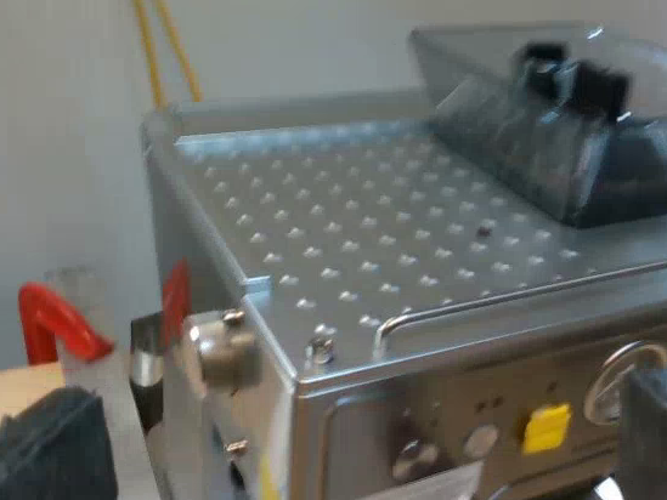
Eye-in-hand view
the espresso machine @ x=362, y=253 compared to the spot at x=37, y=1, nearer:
espresso machine @ x=362, y=253
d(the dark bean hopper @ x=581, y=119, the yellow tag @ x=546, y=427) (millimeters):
139
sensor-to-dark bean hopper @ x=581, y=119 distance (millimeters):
335
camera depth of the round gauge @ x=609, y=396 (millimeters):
312
